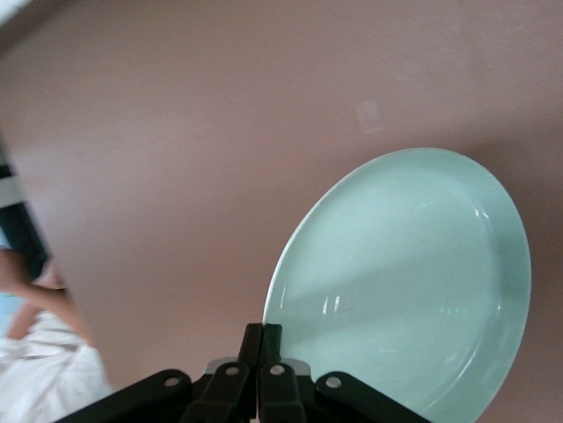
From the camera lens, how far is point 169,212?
0.490 m

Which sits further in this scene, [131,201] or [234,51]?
[131,201]

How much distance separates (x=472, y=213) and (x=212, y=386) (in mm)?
172

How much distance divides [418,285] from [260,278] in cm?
28.2

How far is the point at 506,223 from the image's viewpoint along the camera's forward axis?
20.1 cm

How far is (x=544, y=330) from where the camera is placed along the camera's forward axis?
329 mm

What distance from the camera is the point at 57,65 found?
49.1 centimetres

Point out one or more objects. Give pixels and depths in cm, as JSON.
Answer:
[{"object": "green plate", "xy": [413, 281], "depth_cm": 19.8}]

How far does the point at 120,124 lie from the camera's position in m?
0.475

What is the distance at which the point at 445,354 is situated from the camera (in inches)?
8.47

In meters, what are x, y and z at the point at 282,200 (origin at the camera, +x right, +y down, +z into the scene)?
(-0.002, -0.018, 0.406)

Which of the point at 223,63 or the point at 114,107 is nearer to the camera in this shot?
the point at 223,63

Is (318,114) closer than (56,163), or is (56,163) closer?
(318,114)

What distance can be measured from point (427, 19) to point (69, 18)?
454mm

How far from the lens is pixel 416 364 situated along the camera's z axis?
210 millimetres

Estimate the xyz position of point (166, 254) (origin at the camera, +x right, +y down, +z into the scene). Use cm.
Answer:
(-18.0, 5.9, 52.0)

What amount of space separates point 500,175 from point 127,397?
1.085ft

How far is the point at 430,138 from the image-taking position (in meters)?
0.319
